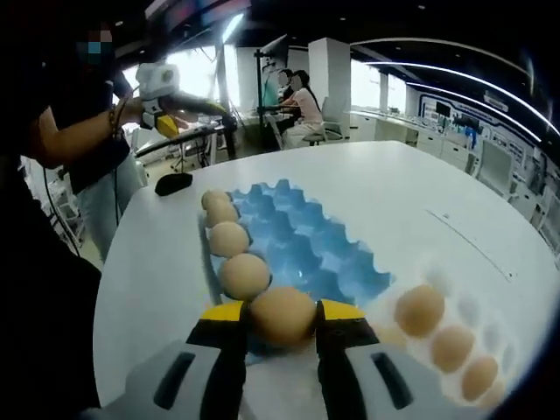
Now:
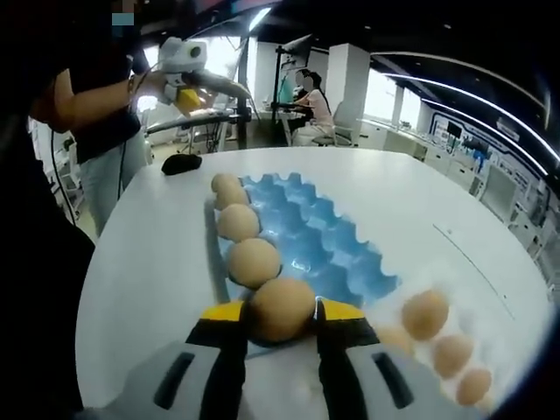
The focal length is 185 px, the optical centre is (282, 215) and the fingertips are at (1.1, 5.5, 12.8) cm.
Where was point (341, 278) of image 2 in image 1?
[332, 282]
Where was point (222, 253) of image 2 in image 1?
[215, 270]
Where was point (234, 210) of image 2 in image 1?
[223, 227]
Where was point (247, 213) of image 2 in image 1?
[235, 229]
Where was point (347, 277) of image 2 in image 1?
[338, 281]
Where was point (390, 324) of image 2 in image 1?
[383, 323]
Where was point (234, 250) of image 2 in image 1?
[226, 267]
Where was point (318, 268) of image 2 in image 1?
[309, 274]
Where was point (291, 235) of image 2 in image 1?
[281, 245]
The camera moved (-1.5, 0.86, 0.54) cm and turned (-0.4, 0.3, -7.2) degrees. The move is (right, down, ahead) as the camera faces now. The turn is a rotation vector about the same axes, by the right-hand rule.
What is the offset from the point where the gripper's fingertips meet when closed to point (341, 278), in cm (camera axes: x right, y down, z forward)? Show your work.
Same point in image 1: (332, 282)
Lens distortion: too large to triangulate
Depth ≈ 14.2 cm
Right of the camera ≈ 4.9 cm
Down from the camera ≈ 5.2 cm
Offset = (right, down, depth) − fingertips = (4.9, 5.2, 14.2) − (1.1, 5.5, 12.8) = (3.8, -0.3, 1.4) cm
Between the fingers? maybe
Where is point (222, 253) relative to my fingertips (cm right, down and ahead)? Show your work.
Same point in image 1: (215, 270)
Lens distortion: too large to triangulate
Depth ≈ 14.8 cm
Right of the camera ≈ -5.0 cm
Down from the camera ≈ 3.2 cm
Offset = (right, down, depth) − fingertips = (-5.0, 3.2, 14.8) − (1.1, 5.5, 12.8) = (-6.1, -2.3, 2.0) cm
Between the fingers? no
